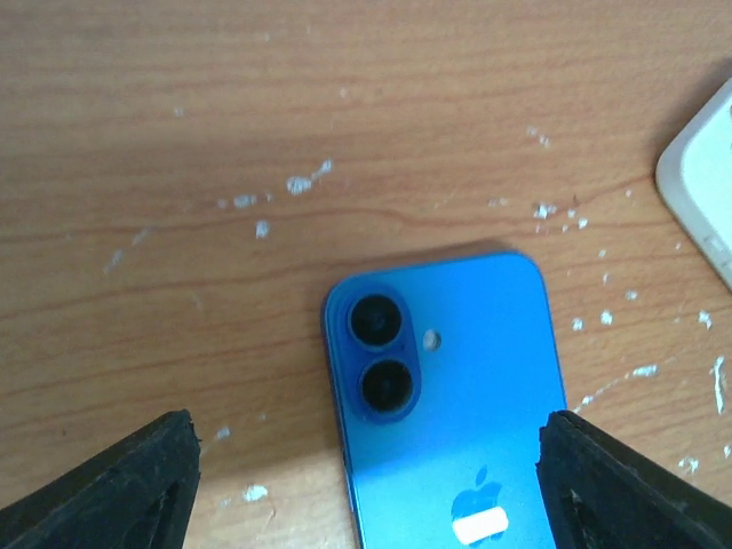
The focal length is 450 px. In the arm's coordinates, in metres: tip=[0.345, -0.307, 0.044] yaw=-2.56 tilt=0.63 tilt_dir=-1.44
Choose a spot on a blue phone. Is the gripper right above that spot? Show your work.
Blue phone: pixel (446, 376)
Spot straight below the gripper: (339, 418)
Error right in the picture ≈ 0.031 m
Error up in the picture ≈ 0.011 m
Picture right, in the arm's axes = (cos(yaw), sin(yaw)) = (cos(-2.56), sin(-2.56)) = (-0.836, -0.549)
Picture up, in the arm's axes = (-sin(yaw), cos(yaw)) = (0.549, -0.836)
Move = error right × picture right + error up × picture up = 0.031 × (-0.836, -0.549) + 0.011 × (0.549, -0.836) = (-0.020, -0.026) m
Goal = tip + move = (0.345, -0.307) + (-0.020, -0.026) = (0.325, -0.333) m
Distance to move = √((-0.020)² + (-0.026)²) = 0.033 m
Lined up (within 0.02 m)? 0.033 ≥ 0.02, so no
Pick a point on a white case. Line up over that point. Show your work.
White case: pixel (694, 166)
Spot straight below the gripper: (339, 418)
Error right in the picture ≈ 0.133 m
Error up in the picture ≈ 0.084 m
Picture right, in the arm's axes = (cos(yaw), sin(yaw)) = (cos(-2.56), sin(-2.56)) = (-0.836, -0.549)
Picture up, in the arm's axes = (-sin(yaw), cos(yaw)) = (0.549, -0.836)
Move = error right × picture right + error up × picture up = 0.133 × (-0.836, -0.549) + 0.084 × (0.549, -0.836) = (-0.065, -0.143) m
Goal = tip + move = (0.345, -0.307) + (-0.065, -0.143) = (0.280, -0.450) m
Distance to move = √((-0.065)² + (-0.143)²) = 0.157 m
Lined up to begin with (within 0.02 m)? 0.157 ≥ 0.02, so no
